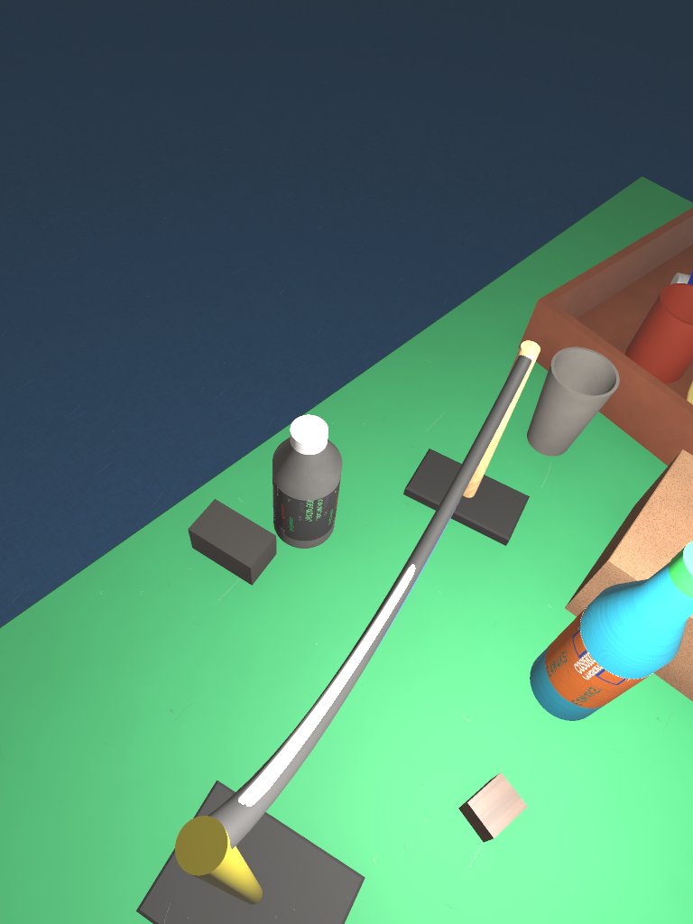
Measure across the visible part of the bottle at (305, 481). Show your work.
Actual size ≈ 5.5 cm
Opposite edges: (272, 481), (339, 481)
Size in the image = 339 - 272 = 67 px
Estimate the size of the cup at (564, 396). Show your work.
Actual size ≈ 11.5 cm
Opposite edges: (528, 442), (600, 353)
Size in the image = sqrt((600 - 528)^2 + (442 - 353)^2) = 114 px
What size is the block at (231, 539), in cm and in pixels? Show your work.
Actual size ≈ 7.4 cm
Opposite edges: (197, 518), (268, 563)
Size in the image = sqrt((268 - 197)^2 + (563 - 518)^2) = 84 px
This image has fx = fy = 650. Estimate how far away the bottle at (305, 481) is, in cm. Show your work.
Distance = focal length * actual size / size in the image = 650 * 5.5 / 67 = 53.4 cm
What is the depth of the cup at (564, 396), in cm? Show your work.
Distance = focal length * actual size / size in the image = 650 * 11.5 / 114 = 65.6 cm
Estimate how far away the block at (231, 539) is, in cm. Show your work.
Distance = focal length * actual size / size in the image = 650 * 7.4 / 84 = 57.3 cm
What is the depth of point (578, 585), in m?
0.612
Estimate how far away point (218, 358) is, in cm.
156.7
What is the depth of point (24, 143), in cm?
201.7
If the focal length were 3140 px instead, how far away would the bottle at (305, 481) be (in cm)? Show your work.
Distance = focal length * actual size / size in the image = 3140 * 5.5 / 67 = 257.8 cm
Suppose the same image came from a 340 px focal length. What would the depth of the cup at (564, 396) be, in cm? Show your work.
Distance = focal length * actual size / size in the image = 340 * 11.5 / 114 = 34.3 cm
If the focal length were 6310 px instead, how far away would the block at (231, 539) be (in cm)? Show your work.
Distance = focal length * actual size / size in the image = 6310 * 7.4 / 84 = 555.9 cm
